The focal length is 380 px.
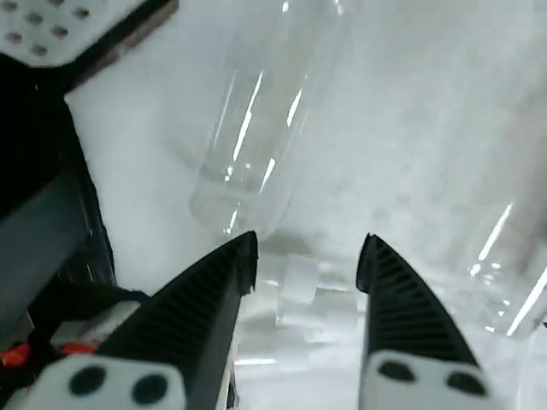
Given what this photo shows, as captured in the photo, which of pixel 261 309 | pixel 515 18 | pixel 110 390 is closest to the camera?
pixel 110 390

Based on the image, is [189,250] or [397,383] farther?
[189,250]

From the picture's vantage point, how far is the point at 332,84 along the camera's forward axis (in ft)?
0.526

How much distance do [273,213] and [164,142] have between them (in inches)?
2.35

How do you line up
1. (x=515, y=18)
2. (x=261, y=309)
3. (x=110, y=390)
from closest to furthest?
(x=110, y=390) < (x=515, y=18) < (x=261, y=309)

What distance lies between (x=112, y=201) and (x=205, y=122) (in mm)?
61

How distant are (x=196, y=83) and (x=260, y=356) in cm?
15.2

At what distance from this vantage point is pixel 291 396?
236 millimetres

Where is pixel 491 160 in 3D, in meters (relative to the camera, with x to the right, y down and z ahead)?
(0.094, -0.020, 0.174)

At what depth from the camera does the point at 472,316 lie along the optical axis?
0.216m

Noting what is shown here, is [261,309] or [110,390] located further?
[261,309]

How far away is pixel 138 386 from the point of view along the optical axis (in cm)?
7.1

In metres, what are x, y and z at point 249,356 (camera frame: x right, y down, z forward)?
(-0.018, 0.087, 0.221)

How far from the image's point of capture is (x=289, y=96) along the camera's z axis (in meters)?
0.163

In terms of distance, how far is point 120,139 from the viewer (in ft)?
0.563

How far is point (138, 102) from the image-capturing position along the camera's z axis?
0.164 m

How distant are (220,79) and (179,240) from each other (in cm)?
8.2

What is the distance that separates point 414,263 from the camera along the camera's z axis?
0.652 feet

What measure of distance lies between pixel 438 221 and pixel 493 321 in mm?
77

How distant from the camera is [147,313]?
0.313 feet

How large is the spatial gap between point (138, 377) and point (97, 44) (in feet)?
0.445

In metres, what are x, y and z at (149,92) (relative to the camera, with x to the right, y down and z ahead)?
(-0.055, -0.047, 0.162)

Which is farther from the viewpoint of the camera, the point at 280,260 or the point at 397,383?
the point at 280,260
